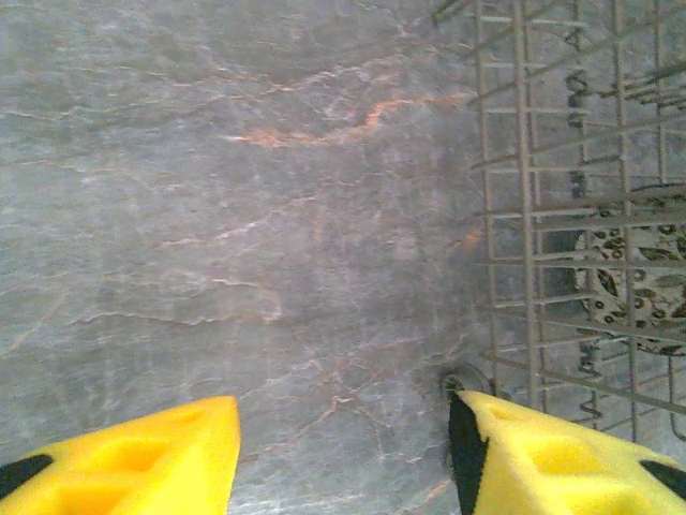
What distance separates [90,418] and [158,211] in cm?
10.6

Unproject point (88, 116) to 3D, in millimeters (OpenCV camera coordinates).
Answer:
(-121, -69, 203)

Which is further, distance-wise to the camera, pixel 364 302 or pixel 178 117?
pixel 364 302

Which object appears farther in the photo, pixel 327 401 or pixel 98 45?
pixel 327 401

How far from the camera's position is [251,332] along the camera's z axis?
0.776ft

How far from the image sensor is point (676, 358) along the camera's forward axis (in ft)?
1.41

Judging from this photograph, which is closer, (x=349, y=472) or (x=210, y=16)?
(x=210, y=16)

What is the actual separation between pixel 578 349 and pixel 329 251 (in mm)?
251

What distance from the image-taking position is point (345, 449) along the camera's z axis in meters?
0.26

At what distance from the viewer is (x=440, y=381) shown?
29.5 centimetres

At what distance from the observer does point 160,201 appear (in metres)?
0.22

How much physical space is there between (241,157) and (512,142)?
0.22 m

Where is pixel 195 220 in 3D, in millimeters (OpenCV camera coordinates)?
(-76, -20, 224)

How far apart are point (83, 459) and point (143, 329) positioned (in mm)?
159

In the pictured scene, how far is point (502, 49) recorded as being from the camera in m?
0.33

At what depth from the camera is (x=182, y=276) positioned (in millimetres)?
221

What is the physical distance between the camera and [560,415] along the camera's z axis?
35.1 centimetres

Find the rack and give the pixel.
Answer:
(537, 214)
